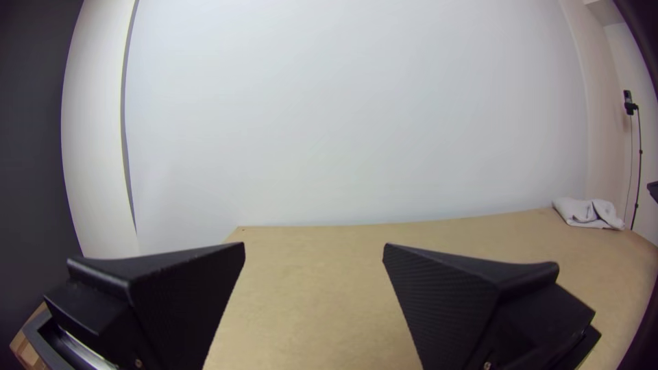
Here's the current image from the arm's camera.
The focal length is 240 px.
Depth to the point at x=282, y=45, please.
49.0 cm
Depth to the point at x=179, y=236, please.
60.3 cm
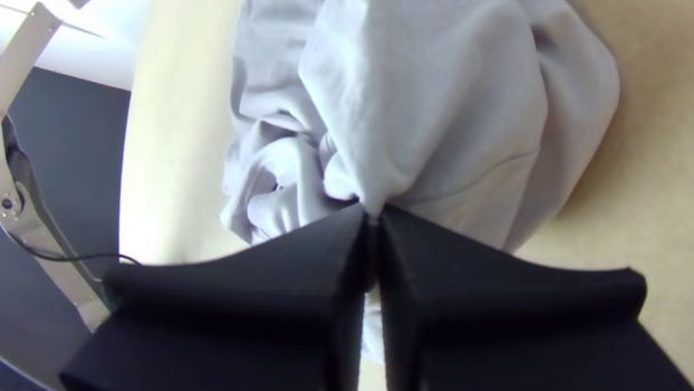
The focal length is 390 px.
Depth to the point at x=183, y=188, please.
49.5 cm
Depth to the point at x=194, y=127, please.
48.0 cm
